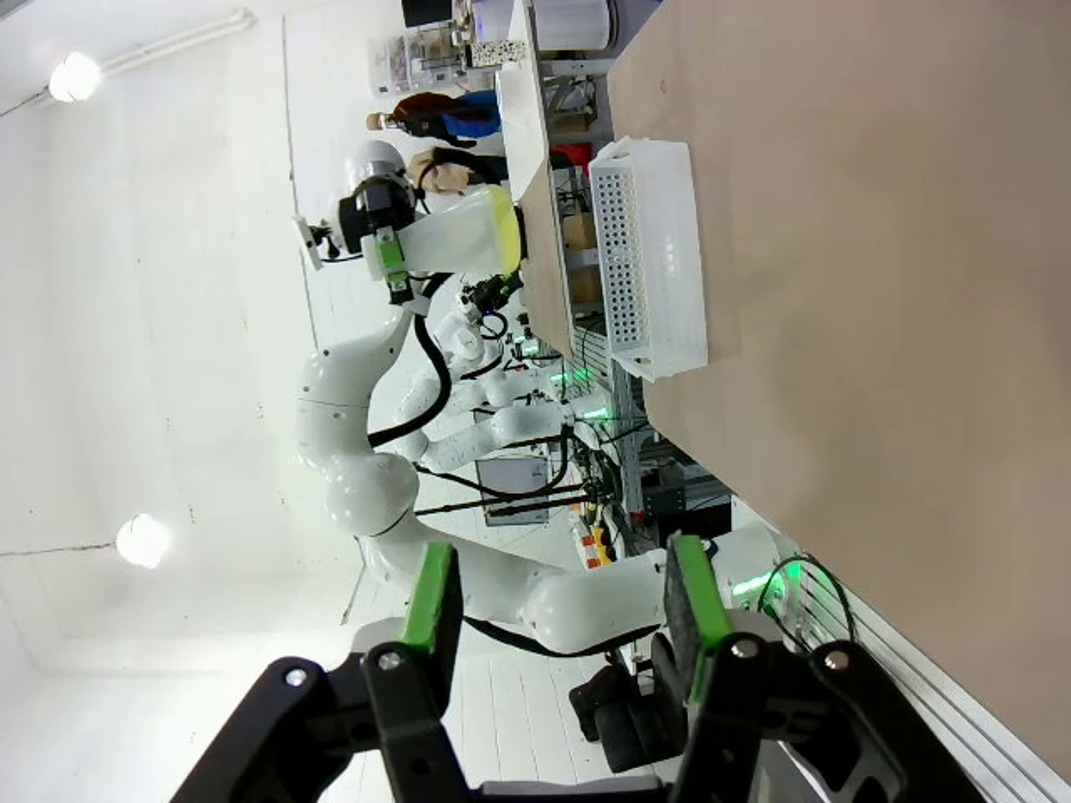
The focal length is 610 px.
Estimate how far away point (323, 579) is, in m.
4.48
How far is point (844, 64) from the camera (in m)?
0.34
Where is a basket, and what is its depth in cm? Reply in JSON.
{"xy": [641, 176], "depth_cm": 63.8}
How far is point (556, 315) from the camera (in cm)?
194.0
